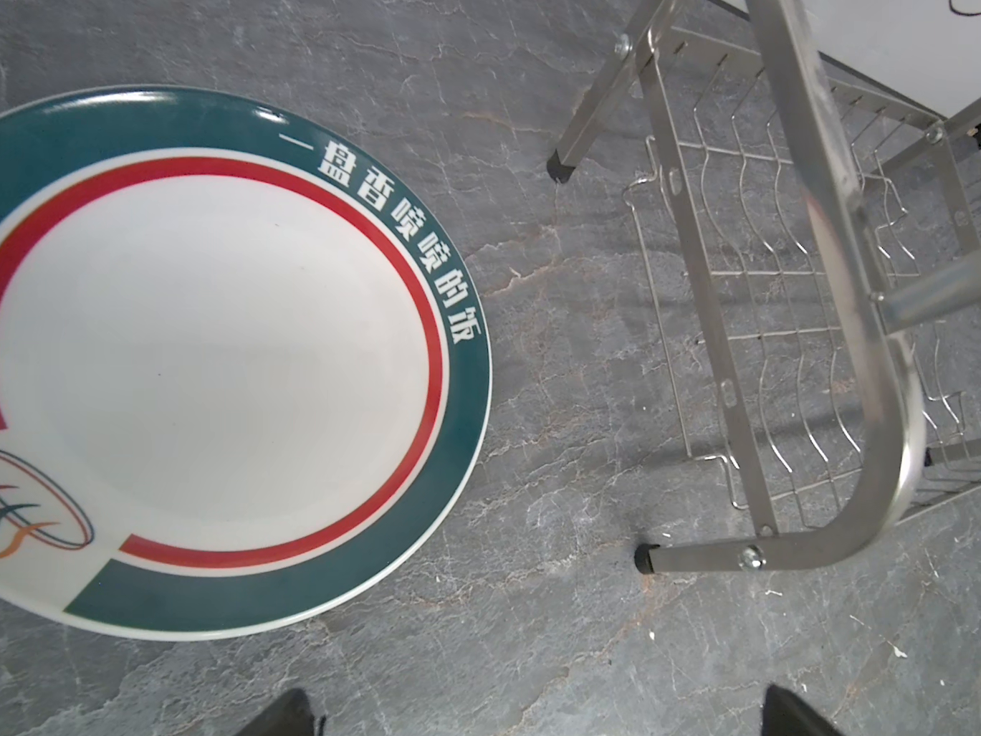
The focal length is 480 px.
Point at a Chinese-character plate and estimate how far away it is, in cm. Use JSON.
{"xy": [175, 370], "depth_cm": 18.9}
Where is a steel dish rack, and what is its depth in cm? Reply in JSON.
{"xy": [805, 367], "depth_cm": 37.5}
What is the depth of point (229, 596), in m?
0.172
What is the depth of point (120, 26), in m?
0.209
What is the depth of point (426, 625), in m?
0.216
